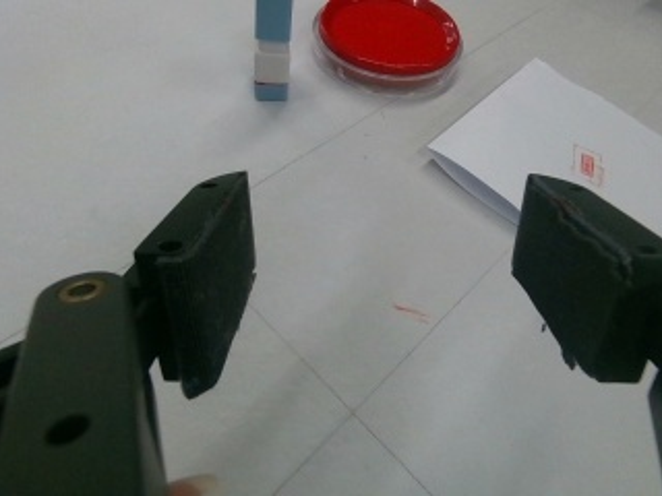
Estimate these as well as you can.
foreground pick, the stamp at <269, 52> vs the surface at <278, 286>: the surface at <278, 286>
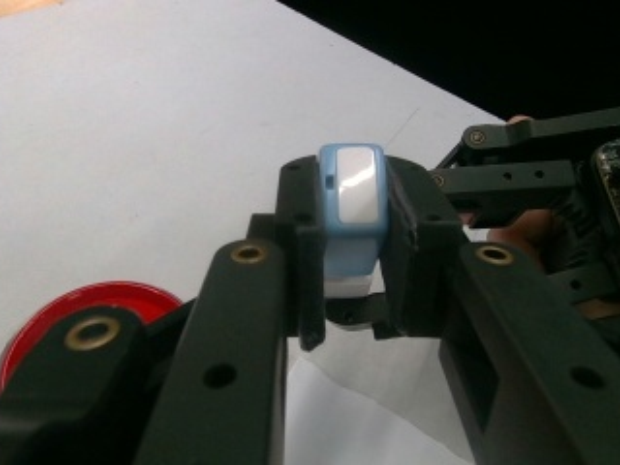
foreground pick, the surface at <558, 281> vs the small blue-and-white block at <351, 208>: the small blue-and-white block at <351, 208>
